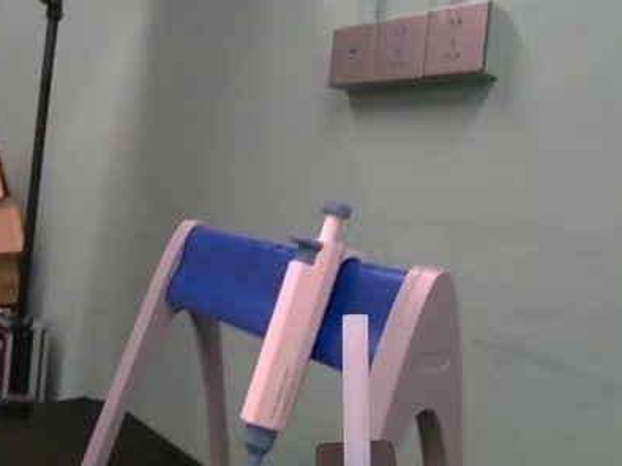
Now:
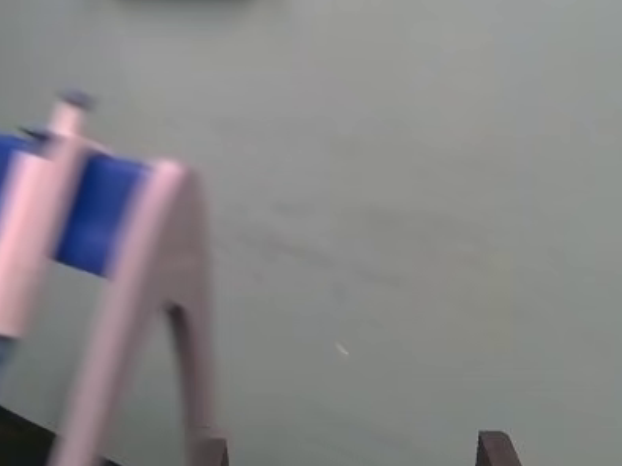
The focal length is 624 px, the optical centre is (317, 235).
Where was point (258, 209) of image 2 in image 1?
[490, 311]
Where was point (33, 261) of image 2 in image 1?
[294, 359]
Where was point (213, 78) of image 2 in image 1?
[443, 181]
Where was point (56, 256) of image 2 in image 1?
[311, 355]
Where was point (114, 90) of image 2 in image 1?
[348, 197]
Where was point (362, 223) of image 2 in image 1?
[609, 328]
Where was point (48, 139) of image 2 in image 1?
[308, 246]
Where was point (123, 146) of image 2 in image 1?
[356, 248]
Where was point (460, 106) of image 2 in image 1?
out of view
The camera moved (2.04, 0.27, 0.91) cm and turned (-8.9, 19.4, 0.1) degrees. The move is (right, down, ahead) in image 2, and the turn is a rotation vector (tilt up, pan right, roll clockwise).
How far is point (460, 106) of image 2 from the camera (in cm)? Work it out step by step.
Match in image 1: out of view, so can't triangulate
Estimated depth ≈ 64.7 cm
